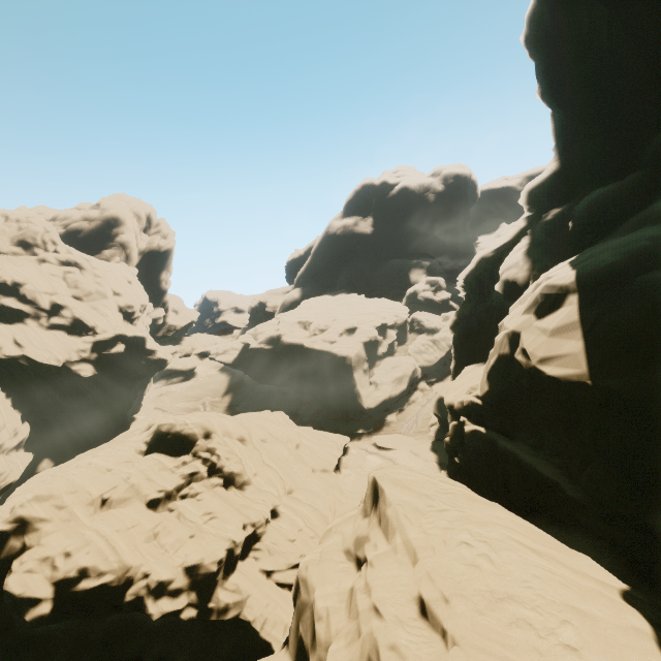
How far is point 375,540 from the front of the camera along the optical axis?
1070 cm

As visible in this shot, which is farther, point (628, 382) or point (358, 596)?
point (628, 382)

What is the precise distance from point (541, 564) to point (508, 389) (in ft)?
31.5

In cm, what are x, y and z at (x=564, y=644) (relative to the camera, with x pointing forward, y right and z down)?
(698, 494, 665)

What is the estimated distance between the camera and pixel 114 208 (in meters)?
74.1

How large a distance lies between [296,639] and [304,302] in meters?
59.1

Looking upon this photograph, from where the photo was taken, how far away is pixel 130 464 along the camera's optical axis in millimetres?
19016

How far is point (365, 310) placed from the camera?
58.1 metres

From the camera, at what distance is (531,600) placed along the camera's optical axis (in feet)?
25.7

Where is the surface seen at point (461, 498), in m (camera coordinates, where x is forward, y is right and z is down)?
(11.55, 4.56, 5.86)

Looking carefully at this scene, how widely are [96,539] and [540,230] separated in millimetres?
30239

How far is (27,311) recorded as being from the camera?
153 ft

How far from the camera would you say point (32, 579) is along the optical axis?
539 inches

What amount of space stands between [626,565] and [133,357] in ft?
181

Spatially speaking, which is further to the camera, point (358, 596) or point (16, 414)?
point (16, 414)

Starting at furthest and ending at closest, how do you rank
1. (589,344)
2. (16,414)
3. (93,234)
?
(93,234), (16,414), (589,344)

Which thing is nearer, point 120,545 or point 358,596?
point 358,596

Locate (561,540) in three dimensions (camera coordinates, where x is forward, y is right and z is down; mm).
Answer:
(13867, 9685, 8819)

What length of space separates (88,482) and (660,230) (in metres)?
29.3

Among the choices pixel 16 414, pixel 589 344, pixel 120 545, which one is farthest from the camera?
pixel 16 414

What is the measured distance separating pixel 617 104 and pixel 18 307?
219 feet

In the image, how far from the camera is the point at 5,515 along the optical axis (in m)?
14.7

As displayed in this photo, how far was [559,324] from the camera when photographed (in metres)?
14.3
